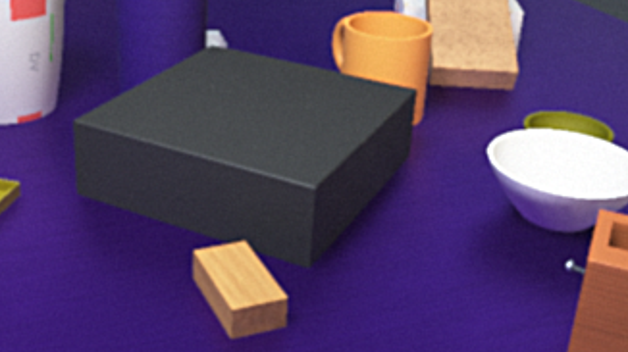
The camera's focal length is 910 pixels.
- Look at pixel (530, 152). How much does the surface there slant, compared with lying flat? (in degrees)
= 59
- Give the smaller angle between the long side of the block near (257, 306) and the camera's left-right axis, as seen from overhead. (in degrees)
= 64
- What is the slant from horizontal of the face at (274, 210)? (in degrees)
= 90
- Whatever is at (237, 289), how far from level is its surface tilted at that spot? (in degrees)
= 0
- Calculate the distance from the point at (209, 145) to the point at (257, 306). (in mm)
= 124
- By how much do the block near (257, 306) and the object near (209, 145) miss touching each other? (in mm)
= 19
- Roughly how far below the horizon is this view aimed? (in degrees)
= 27
